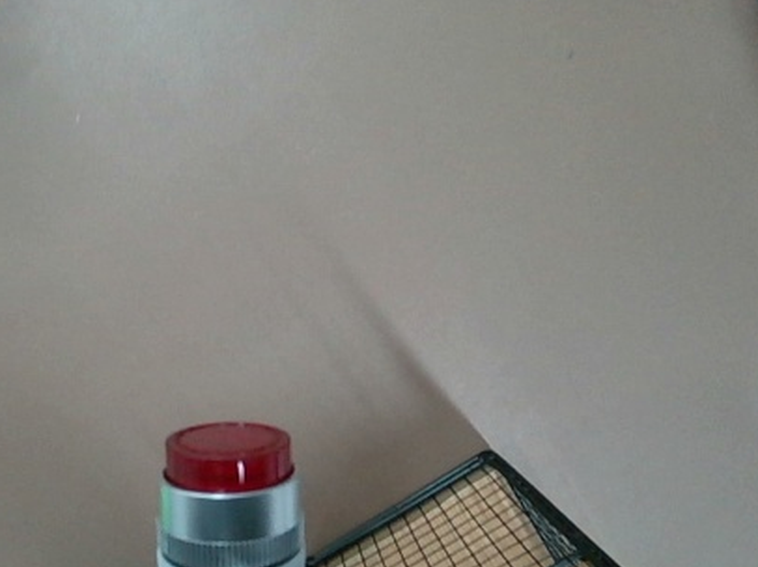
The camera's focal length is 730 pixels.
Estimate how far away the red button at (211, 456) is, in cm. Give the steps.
Actual span ≈ 2.2 cm
Edges: (167, 456), (290, 456)
Span in pixels = 290 - 167 = 123 px
Depth = focal length · actual span / span in pixels = 730 · 2.2 / 123 = 13.1 cm
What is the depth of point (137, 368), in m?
0.48
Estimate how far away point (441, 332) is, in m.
0.49
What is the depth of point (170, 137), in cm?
45.4
